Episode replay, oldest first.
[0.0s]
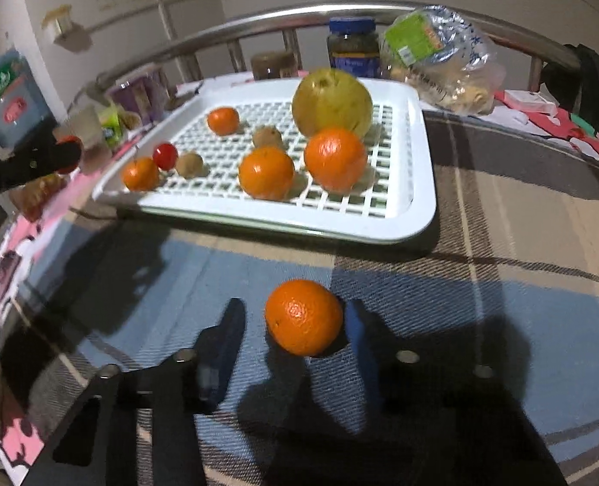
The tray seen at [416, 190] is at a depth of 0.148 m.
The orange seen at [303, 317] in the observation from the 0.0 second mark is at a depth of 0.115 m.
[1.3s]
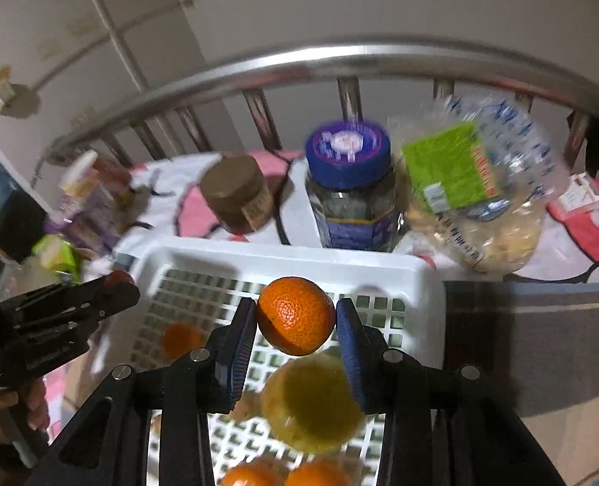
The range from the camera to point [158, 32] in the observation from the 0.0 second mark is 0.844 m.
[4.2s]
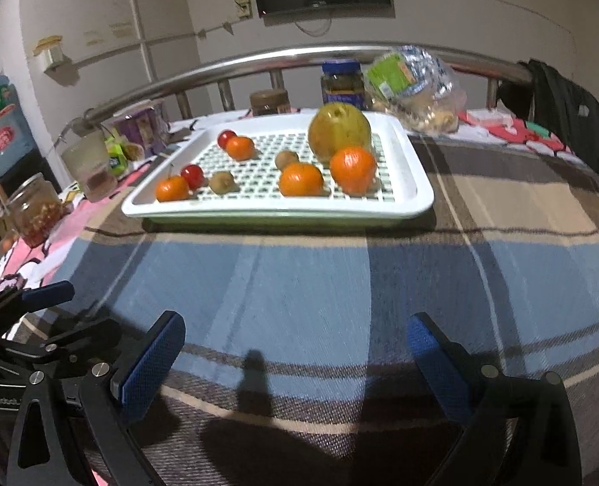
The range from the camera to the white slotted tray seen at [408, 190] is 0.228 m.
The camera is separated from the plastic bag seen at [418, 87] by 0.340 m.
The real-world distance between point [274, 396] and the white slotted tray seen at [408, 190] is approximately 0.201 m.
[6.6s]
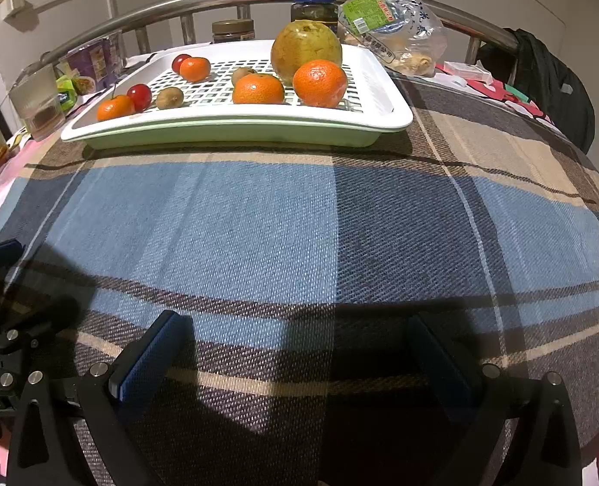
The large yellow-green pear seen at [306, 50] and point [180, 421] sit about 0.273 m from each other.
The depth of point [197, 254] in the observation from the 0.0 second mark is 0.190 m.
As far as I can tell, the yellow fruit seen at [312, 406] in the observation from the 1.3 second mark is 0.123 m from the camera.
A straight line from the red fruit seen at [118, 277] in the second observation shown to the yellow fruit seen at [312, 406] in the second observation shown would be 0.176 m long.
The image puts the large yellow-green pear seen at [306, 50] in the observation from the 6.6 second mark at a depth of 0.191 m.
